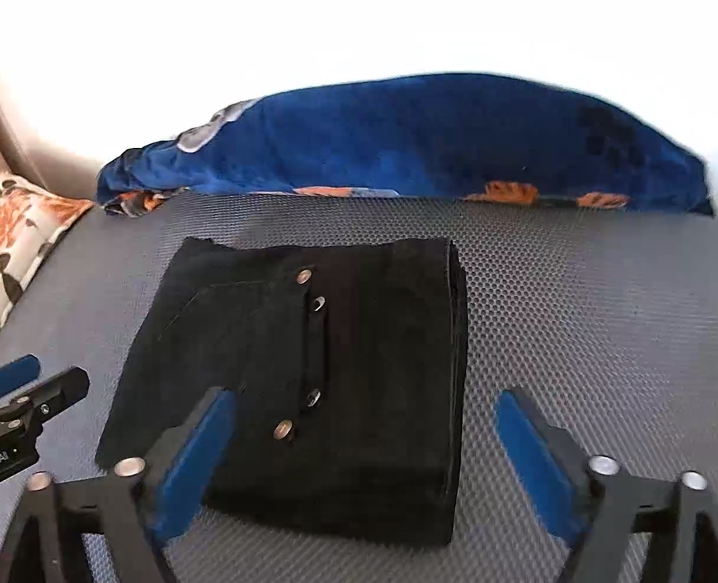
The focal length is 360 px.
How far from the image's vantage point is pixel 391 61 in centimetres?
35.0

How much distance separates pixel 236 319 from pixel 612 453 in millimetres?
262

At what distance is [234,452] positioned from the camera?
7.43 inches

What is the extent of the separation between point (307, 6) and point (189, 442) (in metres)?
0.438

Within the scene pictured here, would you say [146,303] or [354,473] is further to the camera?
[146,303]

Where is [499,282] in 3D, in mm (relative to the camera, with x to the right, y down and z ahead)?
(114, -8, 283)

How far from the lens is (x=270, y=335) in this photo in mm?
219

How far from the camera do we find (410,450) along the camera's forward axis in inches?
6.00

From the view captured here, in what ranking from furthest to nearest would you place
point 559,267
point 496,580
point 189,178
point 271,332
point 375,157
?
point 189,178 → point 375,157 → point 559,267 → point 271,332 → point 496,580

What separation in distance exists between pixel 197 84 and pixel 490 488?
1.844 ft

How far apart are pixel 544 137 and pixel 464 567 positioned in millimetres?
356

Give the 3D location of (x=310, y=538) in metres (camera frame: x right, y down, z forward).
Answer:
(-0.028, 0.139, 0.171)

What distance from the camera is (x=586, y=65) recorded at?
285 mm

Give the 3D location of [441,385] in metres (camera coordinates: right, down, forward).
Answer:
(0.039, 0.044, 0.165)

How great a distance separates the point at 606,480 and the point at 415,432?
104 millimetres

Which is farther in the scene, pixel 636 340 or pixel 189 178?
pixel 189 178

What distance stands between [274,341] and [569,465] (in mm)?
179

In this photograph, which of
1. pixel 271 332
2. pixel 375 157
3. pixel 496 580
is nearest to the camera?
pixel 496 580

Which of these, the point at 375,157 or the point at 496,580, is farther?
the point at 375,157

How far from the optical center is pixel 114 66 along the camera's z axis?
420mm

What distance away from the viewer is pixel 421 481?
14.8cm

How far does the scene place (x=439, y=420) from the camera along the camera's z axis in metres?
0.156

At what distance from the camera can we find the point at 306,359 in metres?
0.202
